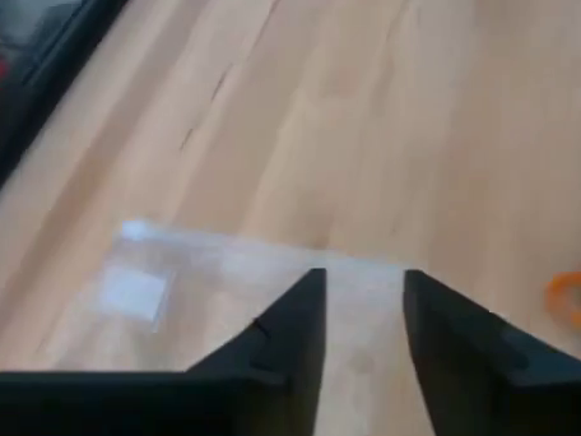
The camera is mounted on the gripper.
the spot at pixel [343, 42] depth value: 243 millimetres
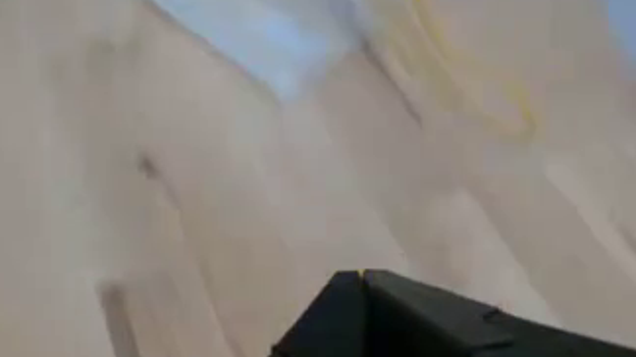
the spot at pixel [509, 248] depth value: 292 millimetres
